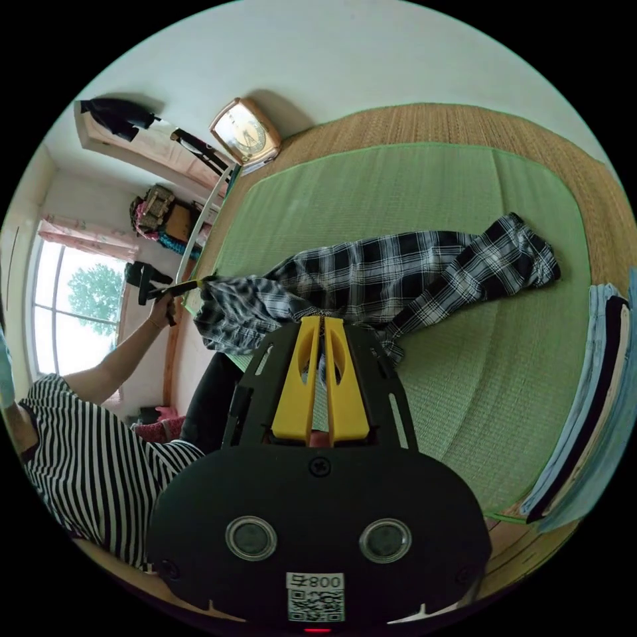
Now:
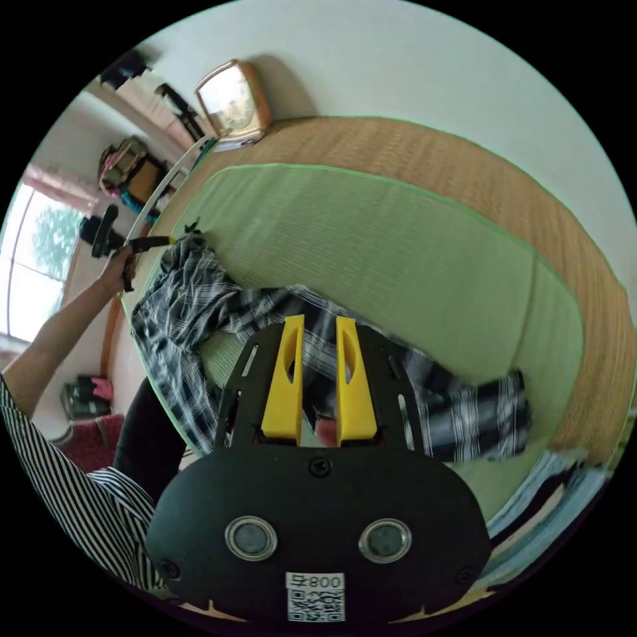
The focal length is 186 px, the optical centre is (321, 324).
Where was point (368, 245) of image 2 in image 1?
[374, 182]
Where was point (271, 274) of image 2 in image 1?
[312, 222]
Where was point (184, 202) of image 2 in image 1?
[229, 218]
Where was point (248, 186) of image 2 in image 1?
[281, 186]
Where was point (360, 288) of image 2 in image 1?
[376, 204]
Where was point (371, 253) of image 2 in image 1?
[377, 185]
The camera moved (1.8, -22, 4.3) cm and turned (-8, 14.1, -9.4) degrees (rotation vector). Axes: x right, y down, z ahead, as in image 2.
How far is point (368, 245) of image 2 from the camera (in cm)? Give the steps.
Same point in image 1: (374, 182)
Lens distortion: too large to triangulate
Estimated depth ~ 26.8 cm
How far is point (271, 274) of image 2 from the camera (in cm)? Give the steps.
Same point in image 1: (312, 222)
Lens distortion: too large to triangulate
Estimated depth ~ 31.7 cm
